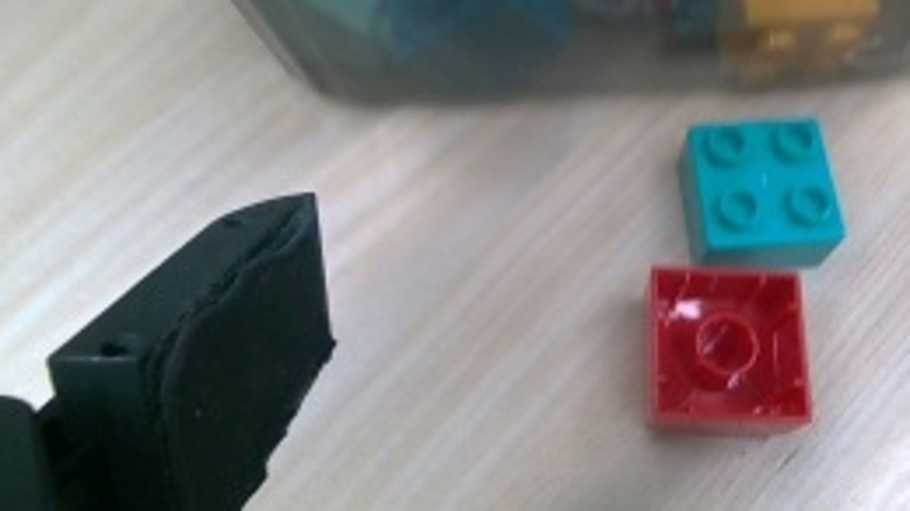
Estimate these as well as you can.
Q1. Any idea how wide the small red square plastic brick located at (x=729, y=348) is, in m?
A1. 0.032 metres

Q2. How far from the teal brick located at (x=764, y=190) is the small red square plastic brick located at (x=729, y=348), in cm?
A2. 3.8 centimetres

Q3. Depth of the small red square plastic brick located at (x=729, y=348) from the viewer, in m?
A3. 0.161 metres

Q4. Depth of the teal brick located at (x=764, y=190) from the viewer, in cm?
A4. 17.5 centimetres

